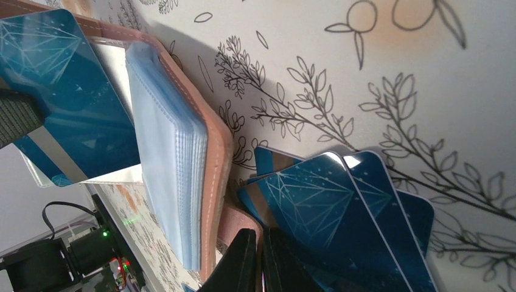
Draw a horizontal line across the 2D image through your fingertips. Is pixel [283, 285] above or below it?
below
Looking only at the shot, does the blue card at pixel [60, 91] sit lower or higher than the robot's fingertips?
higher
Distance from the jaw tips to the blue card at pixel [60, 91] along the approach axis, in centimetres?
about 4.2 centimetres
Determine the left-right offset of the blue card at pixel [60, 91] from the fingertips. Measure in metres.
0.093 metres left
